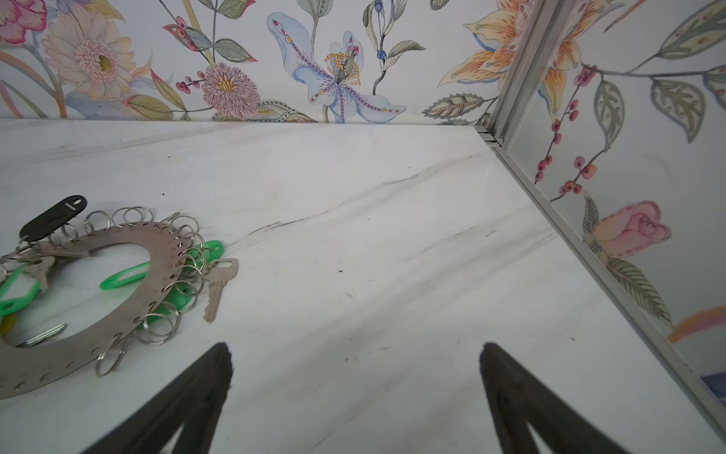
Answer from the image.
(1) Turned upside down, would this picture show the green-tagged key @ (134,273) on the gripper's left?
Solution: no
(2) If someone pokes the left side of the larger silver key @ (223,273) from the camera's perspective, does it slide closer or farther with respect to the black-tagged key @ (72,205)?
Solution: farther
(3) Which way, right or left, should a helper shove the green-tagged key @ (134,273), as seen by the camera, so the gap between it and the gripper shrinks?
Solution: right
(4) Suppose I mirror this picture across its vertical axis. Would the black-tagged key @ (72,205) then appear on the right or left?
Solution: right
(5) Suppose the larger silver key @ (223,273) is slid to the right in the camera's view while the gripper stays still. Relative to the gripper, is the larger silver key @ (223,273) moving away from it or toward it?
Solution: toward it
